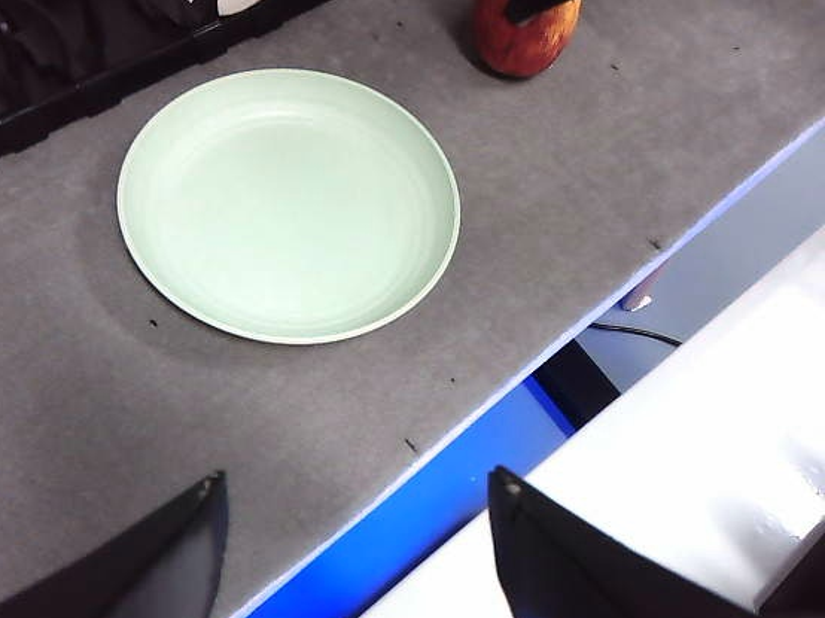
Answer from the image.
(1) To slide the pale green plate located at column 286, row 201 toward the centre of the photo, which side of it should I push, left or right?
A. right
B. left
Solution: B
(2) To bring the apple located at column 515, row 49 and the gripper together by moving only the apple, which way should it go in the camera view: left or right?
A. left
B. right
Solution: A
(3) Which way should the pale green plate located at column 286, row 201 slide to reach the farther side edge of the photo, left or right?
A. right
B. left
Solution: A
